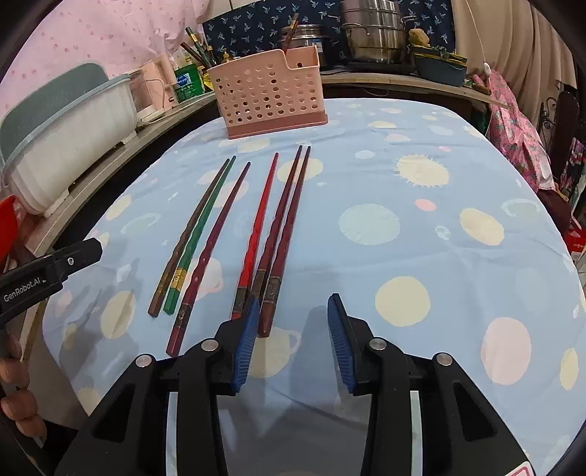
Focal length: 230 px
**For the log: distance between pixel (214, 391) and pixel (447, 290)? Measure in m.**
approx. 0.140m

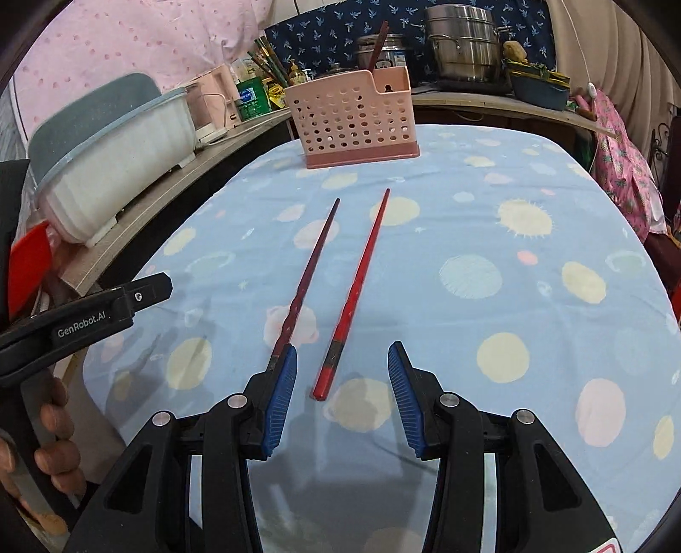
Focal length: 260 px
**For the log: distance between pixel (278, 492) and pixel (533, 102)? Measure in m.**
approx. 1.063m

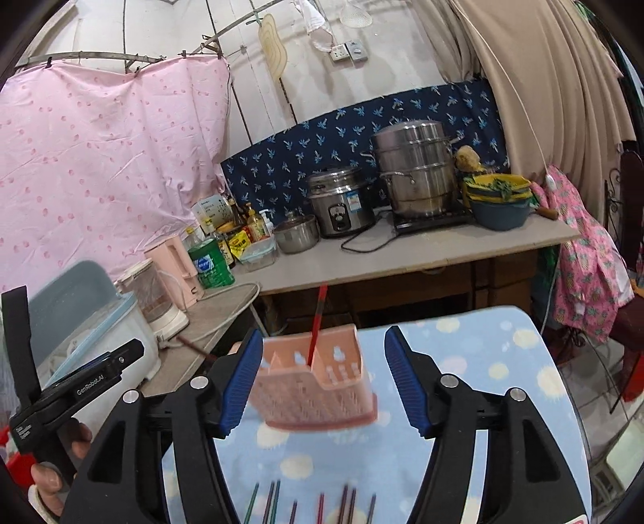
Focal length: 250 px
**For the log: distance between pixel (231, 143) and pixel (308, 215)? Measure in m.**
approx. 0.744m

